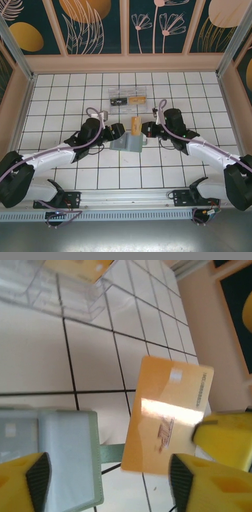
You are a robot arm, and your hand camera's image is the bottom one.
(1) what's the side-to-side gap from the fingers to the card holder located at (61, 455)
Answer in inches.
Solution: left 1.9 inches
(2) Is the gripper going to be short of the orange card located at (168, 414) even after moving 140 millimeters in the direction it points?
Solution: no
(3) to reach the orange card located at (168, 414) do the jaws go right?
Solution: yes
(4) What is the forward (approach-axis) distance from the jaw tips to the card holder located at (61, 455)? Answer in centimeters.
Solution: 8.5 centimeters
